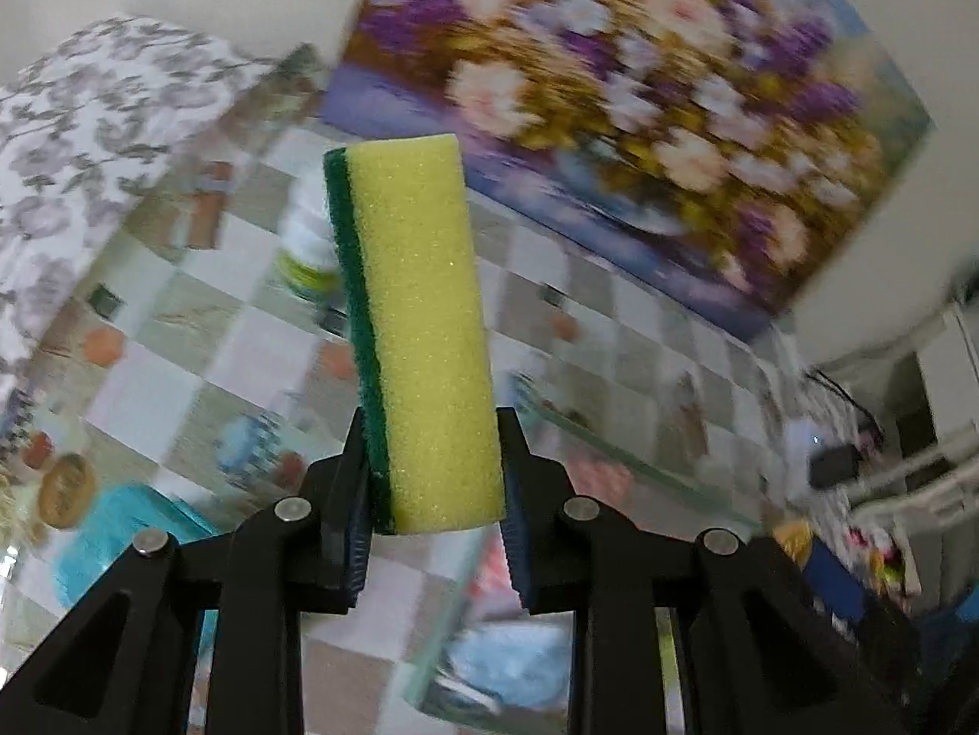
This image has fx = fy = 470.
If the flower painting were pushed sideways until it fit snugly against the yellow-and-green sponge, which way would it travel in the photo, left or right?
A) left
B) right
A
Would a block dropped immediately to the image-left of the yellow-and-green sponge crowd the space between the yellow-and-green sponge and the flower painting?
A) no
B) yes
A
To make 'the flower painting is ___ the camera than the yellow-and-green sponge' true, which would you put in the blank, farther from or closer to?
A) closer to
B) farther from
B
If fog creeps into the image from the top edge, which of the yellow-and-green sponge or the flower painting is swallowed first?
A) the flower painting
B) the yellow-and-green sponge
A
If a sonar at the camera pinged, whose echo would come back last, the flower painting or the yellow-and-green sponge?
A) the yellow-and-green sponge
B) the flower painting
B
